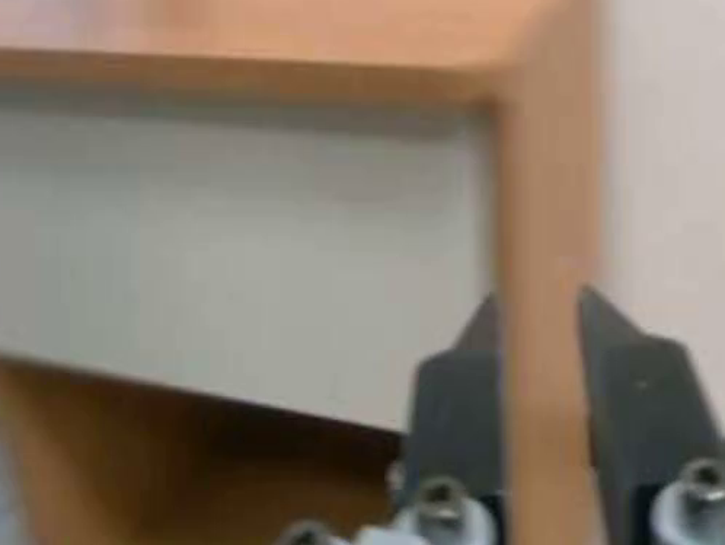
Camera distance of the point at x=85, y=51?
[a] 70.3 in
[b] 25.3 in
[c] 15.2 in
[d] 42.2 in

c

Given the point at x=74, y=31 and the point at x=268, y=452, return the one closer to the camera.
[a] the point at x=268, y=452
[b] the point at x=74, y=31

b

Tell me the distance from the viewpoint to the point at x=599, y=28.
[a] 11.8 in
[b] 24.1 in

b

